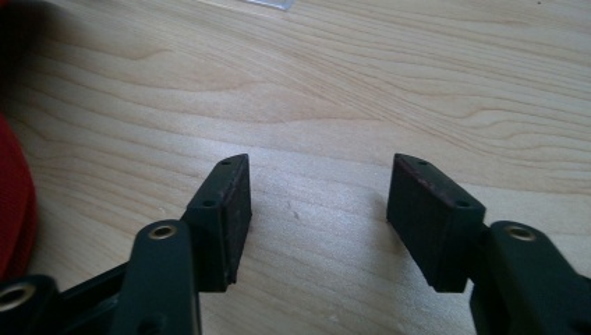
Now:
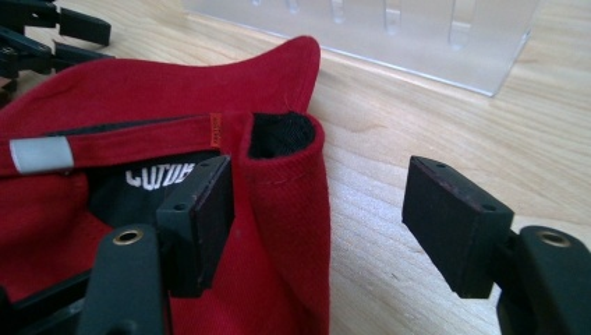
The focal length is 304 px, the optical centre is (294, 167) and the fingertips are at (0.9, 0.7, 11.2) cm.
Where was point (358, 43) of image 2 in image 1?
out of view
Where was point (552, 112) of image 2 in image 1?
[337, 20]
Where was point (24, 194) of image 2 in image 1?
out of view
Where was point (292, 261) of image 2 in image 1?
out of view
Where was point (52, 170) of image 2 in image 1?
out of view
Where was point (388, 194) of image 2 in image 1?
[164, 120]
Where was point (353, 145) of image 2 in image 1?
[131, 74]
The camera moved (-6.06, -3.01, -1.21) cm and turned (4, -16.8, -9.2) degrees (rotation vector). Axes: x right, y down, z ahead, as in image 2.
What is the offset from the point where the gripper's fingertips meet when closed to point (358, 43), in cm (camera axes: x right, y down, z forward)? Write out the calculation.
Same point in image 1: out of view, so can't triangulate
Depth by eye ≈ 21.1 cm
Right of the camera = (x − centre x) × depth / focal length = (358 − 294) × 21.1 / 304 = 4.4 cm
Down from the camera = (y − centre y) × depth / focal length = (43 − 167) × 21.1 / 304 = -8.6 cm
Offset = (right, down, depth) − fingertips = (4.4, -8.6, 21.1) − (0.9, 0.7, 11.2) = (3.5, -9.3, 9.9) cm
Between the fingers? no
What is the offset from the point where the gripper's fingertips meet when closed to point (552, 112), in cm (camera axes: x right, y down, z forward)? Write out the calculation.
Same point in image 1: (337, 20)
Lens distortion: small
Without the rotation = (337, 20) rotated by (-4, 16.8, 9.2) degrees = (455, 49)
Parallax in x = 455 − 552 = -97 px
Pixels from centre = 455 − 294 = 161 px
Depth = (focal length × move right − pixels from centre × move ahead) / parallax = (304 × (-6.06) − 161 × (-1.21)) / (-97) = (-1842.24 − (-194.81)) / (-97) = -1647.43 / (-97) = 17.0 cm
Right of the camera ≈ 14.6 cm
Down from the camera ≈ -3.1 cm
Offset = (right, down, depth) − fingertips = (14.6, -3.1, 17.0) − (0.9, 0.7, 11.2) = (13.7, -3.8, 5.8) cm
Between the fingers? no
